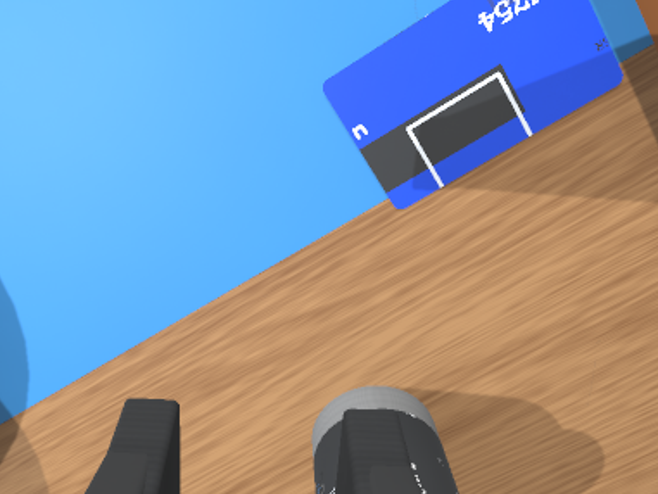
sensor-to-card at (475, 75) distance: 0.23 metres
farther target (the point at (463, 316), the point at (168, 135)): the point at (463, 316)
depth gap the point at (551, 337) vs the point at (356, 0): 0.05 metres
